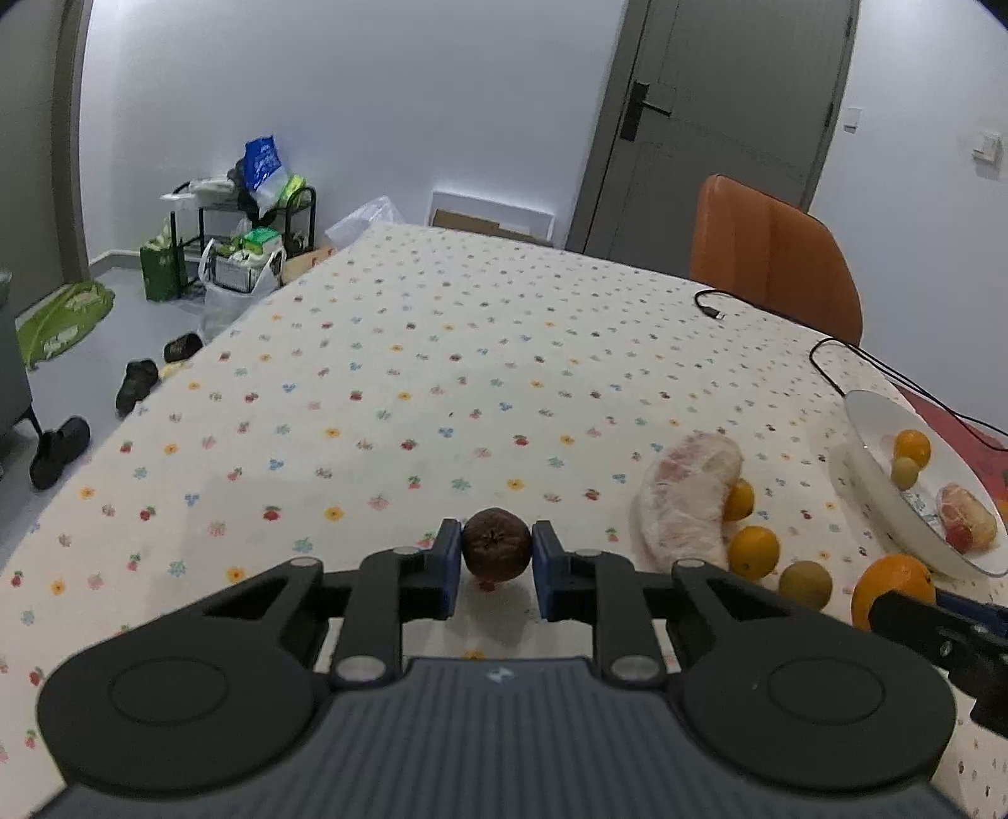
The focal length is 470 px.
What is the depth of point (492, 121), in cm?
138.9
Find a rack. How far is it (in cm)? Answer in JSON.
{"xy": [252, 215], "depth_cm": 146.3}
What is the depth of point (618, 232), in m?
1.58
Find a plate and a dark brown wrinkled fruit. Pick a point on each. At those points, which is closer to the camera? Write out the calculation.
Plate: pixel (882, 486), depth ≈ 21.6 cm
Dark brown wrinkled fruit: pixel (496, 542), depth ≈ 13.3 cm
Comparison: 13.3 < 21.6
Closer to the camera: dark brown wrinkled fruit
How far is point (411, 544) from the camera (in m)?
0.17
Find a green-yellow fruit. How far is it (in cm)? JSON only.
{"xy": [805, 584], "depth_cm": 16.6}
